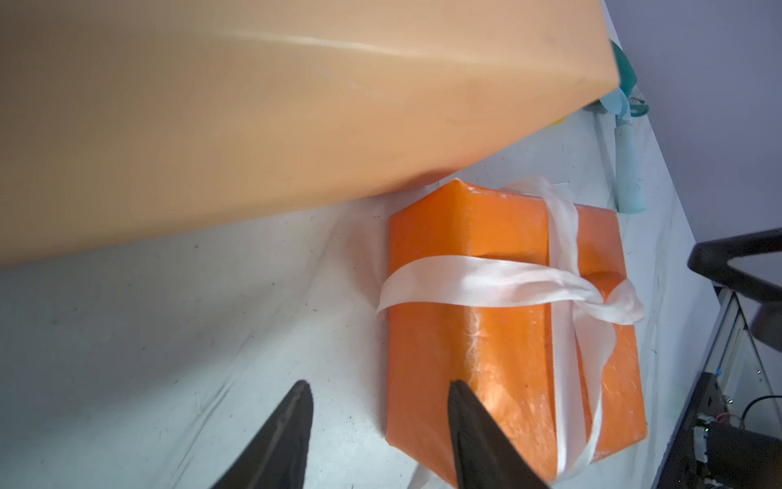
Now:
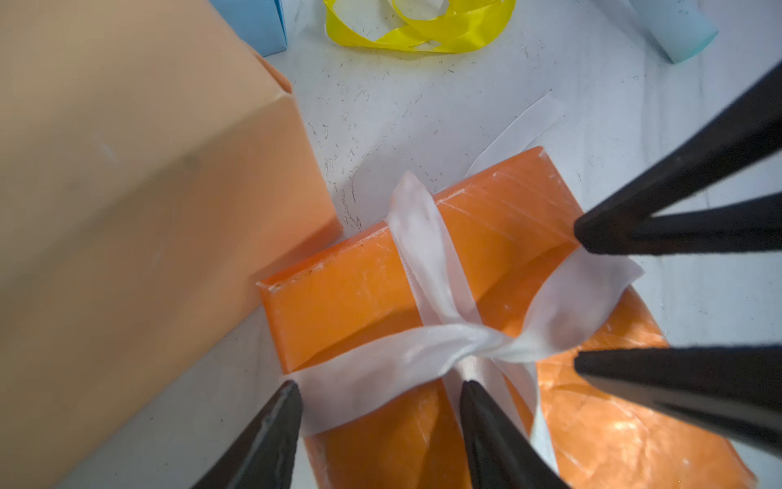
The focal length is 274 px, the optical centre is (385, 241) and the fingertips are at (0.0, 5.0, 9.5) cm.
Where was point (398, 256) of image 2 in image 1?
[548, 221]
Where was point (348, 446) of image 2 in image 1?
[495, 323]
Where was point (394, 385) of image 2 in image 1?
[550, 296]
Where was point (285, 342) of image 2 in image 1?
[471, 232]
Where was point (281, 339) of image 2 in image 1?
[468, 228]
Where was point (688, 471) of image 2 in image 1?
[630, 417]
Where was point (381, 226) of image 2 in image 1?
[536, 197]
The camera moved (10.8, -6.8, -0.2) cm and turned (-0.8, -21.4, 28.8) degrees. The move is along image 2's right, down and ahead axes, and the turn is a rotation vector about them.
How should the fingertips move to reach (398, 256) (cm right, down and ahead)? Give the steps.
Match in image 1: (548, 221)
Lens distortion: small
Without the rotation = (548, 221) rotated by (0.8, 21.4, -28.8) degrees = (684, 73)
Shift in x = 684 - 398 = 286 px
Pixels from centre = 684 - 385 = 299 px
Depth = (focal length × move right - pixels from centre × move ahead) / shift = (274 × 10.8 - 299 × (-0.2)) / 286 = (2959.2 - (-59.8)) / 286 = 3019 / 286 = 10.6 cm
Right of the camera = (x - centre x) × depth / focal length = (398 - 385) × 10.6 / 274 = 0.5 cm
Down from the camera = (y - centre y) × depth / focal length = (256 - 241) × 10.6 / 274 = 0.6 cm
Offset = (right, down, depth) - fingertips = (0.5, 0.6, 10.6) - (0.0, 5.0, 9.5) = (0.5, -4.4, 1.1) cm
Between the fingers? no
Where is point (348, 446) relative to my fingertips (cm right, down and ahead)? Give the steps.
Match in image 1: (495, 323)
Lens distortion: small
Without the rotation = (495, 323) rotated by (0.8, 21.4, -28.8) degrees = (675, 231)
Shift in x = 675 - 348 = 327 px
Pixels from centre = 675 - 385 = 290 px
Depth = (focal length × move right - pixels from centre × move ahead) / shift = (274 × 10.8 - 290 × (-0.2)) / 327 = (2959.2 - (-58)) / 327 = 3017.2 / 327 = 9.2 cm
Right of the camera ≈ -1.3 cm
Down from the camera ≈ 6.5 cm
Offset = (right, down, depth) - fingertips = (-1.3, 6.5, 9.2) - (0.0, 5.0, 9.5) = (-1.3, 1.5, -0.3) cm
Between the fingers? maybe
